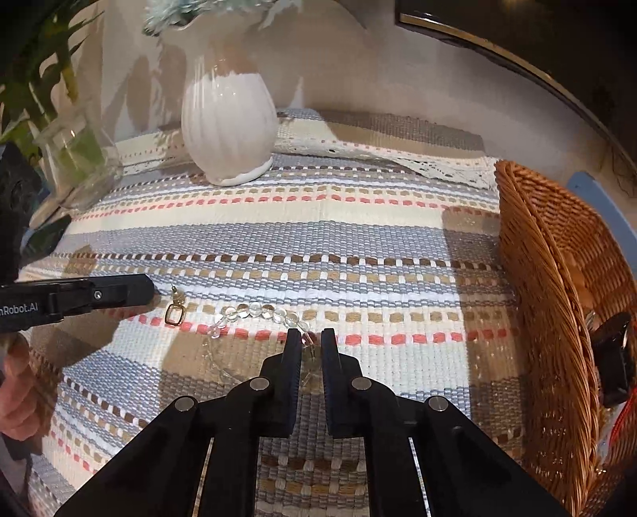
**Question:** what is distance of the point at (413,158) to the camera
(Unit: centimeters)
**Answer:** 24.5cm

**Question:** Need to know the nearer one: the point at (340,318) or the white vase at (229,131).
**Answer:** the point at (340,318)

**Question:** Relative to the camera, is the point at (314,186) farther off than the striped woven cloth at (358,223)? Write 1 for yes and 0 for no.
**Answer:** 1

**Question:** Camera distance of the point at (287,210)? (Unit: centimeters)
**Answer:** 19.9cm

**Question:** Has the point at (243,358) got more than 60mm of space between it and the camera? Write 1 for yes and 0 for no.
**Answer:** 1

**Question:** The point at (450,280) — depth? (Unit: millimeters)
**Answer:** 151mm

